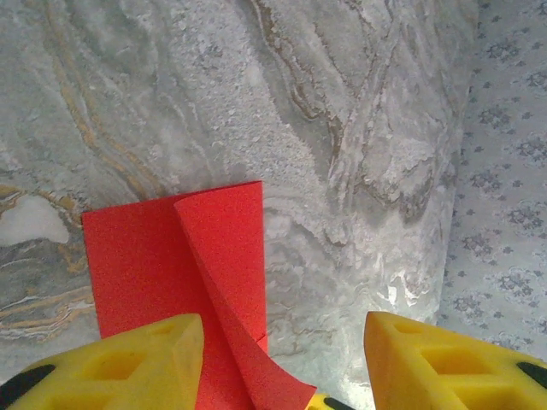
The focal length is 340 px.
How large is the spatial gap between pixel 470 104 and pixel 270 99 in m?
0.560

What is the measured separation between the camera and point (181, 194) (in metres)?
0.160

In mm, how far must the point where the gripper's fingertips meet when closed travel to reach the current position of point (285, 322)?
152

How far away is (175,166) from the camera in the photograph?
0.512 feet

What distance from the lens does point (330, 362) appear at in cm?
29.4

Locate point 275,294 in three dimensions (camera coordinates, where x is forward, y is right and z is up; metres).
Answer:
(0.224, -0.001, -0.059)

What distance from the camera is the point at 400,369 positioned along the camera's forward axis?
0.068 metres

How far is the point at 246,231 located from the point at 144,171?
71 millimetres

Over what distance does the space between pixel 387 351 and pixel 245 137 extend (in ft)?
0.455

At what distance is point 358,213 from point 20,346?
24.9cm

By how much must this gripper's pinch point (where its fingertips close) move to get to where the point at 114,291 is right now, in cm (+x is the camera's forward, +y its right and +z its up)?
(4.7, -7.0, -0.1)

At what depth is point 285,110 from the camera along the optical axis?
0.209 meters

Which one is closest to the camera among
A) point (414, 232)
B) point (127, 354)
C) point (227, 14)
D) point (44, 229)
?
point (127, 354)

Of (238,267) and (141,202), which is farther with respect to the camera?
(238,267)

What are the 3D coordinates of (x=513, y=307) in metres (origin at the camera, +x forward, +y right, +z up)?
(0.569, 0.404, -0.176)

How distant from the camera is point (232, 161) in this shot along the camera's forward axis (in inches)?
7.16

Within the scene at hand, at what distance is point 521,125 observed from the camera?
56.1 cm

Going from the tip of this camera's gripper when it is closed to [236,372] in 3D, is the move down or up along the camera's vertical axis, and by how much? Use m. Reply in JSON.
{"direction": "down", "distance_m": 0.064}

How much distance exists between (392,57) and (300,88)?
15.0 cm

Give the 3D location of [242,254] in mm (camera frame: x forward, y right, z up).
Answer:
(194, -20, -29)

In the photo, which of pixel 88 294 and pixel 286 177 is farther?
pixel 286 177

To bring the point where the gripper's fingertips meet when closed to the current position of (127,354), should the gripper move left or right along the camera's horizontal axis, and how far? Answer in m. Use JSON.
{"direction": "left", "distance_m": 0.034}

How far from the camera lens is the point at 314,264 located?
0.257 m

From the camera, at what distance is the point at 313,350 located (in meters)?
0.270

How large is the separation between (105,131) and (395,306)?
37.4 centimetres

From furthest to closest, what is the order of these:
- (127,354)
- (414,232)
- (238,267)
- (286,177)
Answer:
(414,232)
(286,177)
(238,267)
(127,354)

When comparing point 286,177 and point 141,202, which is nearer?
point 141,202
